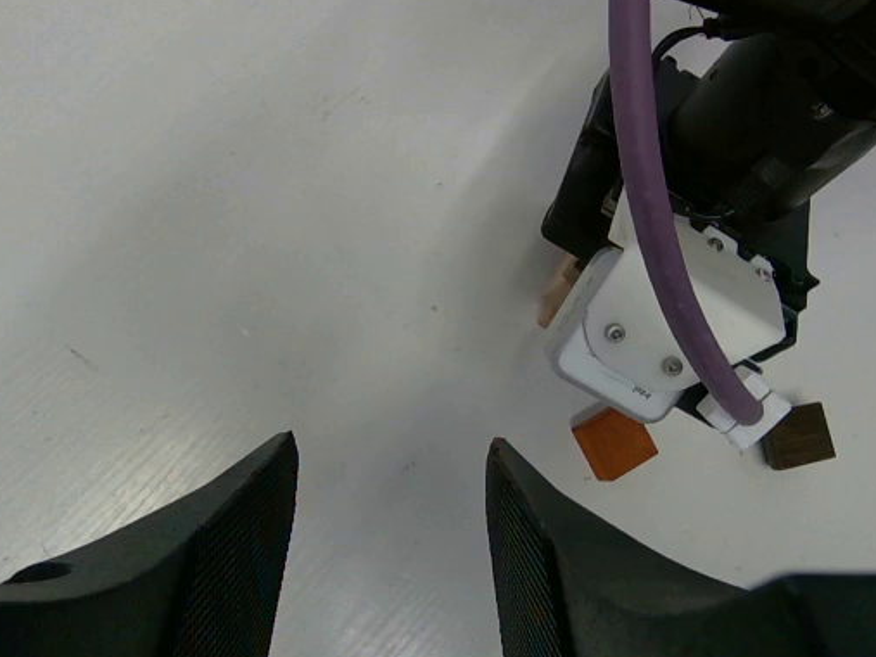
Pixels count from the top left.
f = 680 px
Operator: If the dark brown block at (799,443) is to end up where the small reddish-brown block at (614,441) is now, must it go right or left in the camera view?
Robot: left
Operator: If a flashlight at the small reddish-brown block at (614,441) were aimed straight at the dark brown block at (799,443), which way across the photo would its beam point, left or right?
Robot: right
